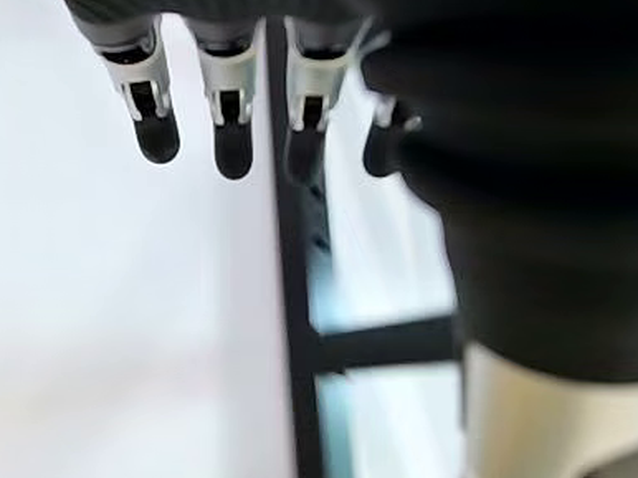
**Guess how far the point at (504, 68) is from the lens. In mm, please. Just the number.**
49

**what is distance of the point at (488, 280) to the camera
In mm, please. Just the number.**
64

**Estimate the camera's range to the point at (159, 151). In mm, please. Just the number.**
168

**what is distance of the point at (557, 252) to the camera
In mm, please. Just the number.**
55

